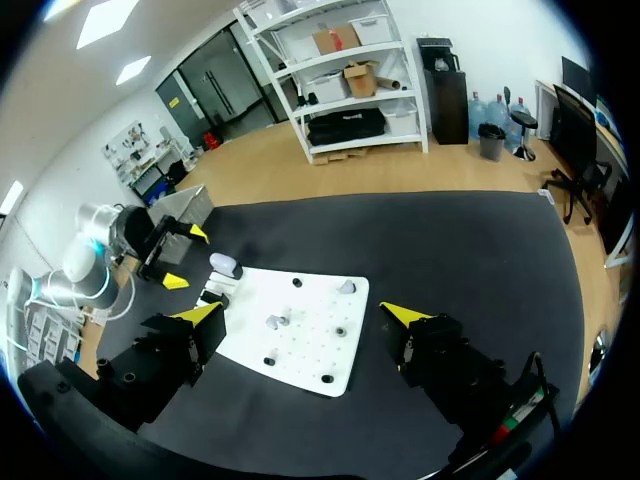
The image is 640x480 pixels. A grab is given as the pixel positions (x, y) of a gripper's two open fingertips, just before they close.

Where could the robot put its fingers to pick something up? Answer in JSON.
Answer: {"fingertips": [[276, 337], [284, 312]]}

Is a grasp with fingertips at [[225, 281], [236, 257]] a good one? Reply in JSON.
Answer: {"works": true}

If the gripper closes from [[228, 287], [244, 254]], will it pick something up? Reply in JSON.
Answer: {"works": true}

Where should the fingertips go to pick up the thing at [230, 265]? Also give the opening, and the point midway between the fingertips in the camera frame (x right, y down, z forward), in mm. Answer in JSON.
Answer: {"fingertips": [[229, 287], [233, 252]], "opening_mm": 76, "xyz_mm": [-132, 62, 347]}

